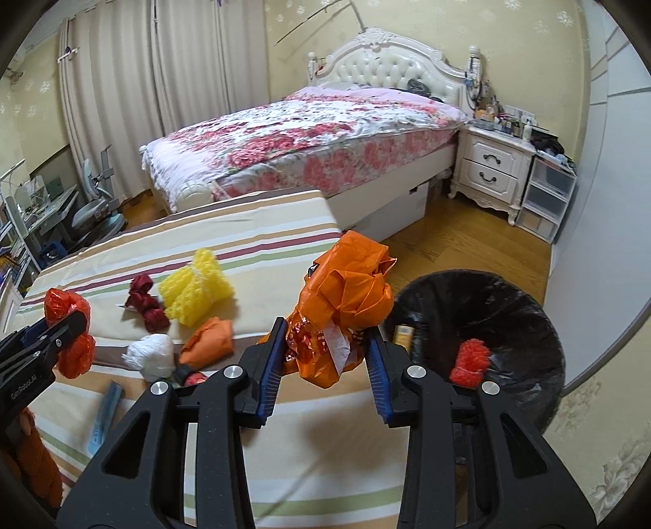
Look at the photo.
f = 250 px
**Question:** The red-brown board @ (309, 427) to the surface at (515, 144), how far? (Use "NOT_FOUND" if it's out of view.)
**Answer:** NOT_FOUND

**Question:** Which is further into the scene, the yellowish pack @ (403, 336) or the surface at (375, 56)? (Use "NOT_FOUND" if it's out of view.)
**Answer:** The surface at (375, 56)

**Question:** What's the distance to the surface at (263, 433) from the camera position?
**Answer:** 0.141 m

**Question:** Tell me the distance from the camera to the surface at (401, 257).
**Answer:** 1.216 m

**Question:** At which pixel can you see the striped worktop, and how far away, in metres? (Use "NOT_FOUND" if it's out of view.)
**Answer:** (285, 407), 0.156 m

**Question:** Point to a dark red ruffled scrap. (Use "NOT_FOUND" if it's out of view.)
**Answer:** (145, 303)

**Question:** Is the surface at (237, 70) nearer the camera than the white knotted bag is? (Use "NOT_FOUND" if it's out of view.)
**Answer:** No

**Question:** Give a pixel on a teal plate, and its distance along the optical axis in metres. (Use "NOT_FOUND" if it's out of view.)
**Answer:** NOT_FOUND

